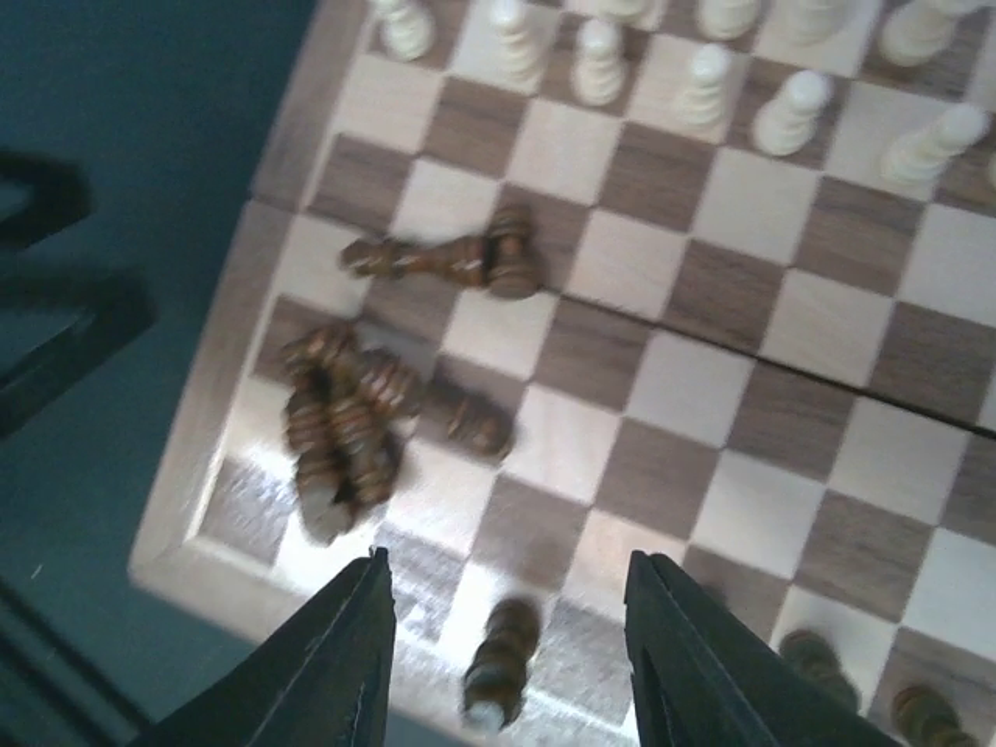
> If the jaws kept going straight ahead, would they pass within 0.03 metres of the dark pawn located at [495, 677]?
No.
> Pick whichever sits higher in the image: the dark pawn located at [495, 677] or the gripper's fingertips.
The gripper's fingertips.
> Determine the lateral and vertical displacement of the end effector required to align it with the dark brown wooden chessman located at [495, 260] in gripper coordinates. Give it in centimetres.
Left: 0.4 centimetres and up: 2.3 centimetres.
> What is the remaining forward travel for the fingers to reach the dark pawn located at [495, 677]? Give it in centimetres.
2.8 centimetres.
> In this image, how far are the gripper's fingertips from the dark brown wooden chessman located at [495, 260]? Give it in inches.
4.3 inches.
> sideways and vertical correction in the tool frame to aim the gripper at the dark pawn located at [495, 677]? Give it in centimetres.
Left: 0.2 centimetres and down: 5.8 centimetres.
